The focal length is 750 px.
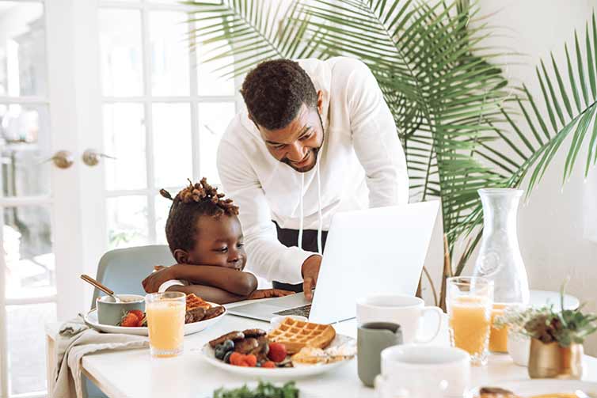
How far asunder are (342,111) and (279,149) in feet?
0.93

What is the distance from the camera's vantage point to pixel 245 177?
84.0 inches

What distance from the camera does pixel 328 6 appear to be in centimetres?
358

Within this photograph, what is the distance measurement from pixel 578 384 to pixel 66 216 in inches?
99.0

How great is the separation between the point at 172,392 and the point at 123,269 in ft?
3.40

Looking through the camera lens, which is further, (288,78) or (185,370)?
(288,78)

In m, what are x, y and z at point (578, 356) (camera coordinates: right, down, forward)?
(0.40, 0.22, 1.08)

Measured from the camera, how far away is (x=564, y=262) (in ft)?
9.77

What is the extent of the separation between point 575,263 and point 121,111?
1.97 m

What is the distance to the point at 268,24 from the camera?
334 cm

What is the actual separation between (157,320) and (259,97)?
0.67 metres

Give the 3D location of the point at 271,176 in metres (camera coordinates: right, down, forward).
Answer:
(-0.08, -0.06, 2.13)

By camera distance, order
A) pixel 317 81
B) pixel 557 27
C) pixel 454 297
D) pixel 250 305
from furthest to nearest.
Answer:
pixel 557 27 > pixel 317 81 > pixel 250 305 > pixel 454 297

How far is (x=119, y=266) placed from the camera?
6.88 ft

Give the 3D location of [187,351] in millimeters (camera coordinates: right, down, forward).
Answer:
(-195, 268, 1324)

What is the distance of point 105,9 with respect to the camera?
3.19 metres

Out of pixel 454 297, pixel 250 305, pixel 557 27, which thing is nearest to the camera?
pixel 454 297

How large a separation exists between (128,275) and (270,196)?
1.52ft

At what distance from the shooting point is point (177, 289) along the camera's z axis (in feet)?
5.64

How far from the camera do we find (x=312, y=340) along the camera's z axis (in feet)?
4.07

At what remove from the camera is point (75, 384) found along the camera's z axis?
1350 mm

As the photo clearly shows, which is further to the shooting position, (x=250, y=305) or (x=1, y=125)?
(x=1, y=125)

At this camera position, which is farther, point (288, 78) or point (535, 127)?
point (535, 127)
